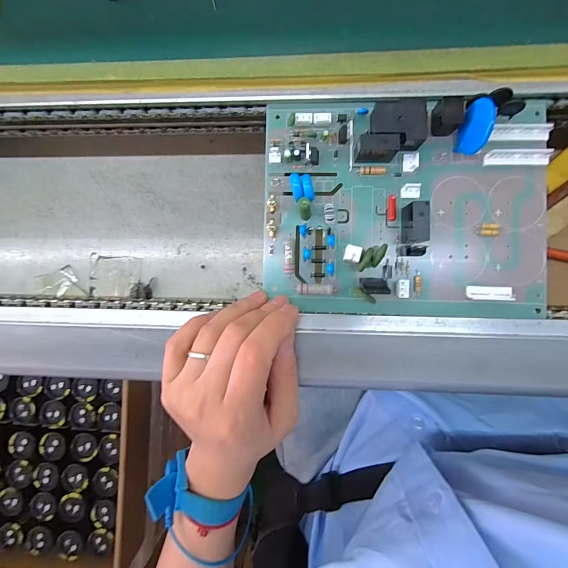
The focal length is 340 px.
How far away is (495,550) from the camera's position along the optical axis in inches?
6.94

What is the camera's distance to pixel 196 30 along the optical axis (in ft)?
0.739

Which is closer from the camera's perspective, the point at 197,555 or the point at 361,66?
the point at 361,66

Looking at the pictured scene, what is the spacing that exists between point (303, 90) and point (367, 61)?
4.4cm

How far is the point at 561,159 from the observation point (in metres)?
0.311

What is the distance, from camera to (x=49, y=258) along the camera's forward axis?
1.166 ft

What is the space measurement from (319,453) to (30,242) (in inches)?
15.00

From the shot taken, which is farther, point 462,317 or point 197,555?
point 197,555

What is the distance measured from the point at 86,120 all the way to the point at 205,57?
0.344 feet

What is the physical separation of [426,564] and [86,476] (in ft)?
1.387

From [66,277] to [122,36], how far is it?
23.9 centimetres

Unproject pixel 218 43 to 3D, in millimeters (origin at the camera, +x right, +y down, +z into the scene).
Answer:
(-46, -167, 223)

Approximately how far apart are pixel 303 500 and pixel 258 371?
24.3cm

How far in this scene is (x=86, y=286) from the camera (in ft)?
1.158

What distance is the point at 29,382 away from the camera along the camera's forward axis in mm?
445

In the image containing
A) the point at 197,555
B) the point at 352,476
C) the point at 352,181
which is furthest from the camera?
the point at 352,476

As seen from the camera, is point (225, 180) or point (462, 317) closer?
point (462, 317)

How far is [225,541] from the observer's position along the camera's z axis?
273 millimetres

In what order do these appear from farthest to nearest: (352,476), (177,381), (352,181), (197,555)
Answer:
(352,476), (197,555), (352,181), (177,381)

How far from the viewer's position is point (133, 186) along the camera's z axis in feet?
1.135

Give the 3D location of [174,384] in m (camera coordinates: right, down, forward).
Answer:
(-0.066, 0.059, 0.209)

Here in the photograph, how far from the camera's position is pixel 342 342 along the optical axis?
0.732ft

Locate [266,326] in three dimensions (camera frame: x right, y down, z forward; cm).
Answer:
(-1.0, 2.4, 19.5)
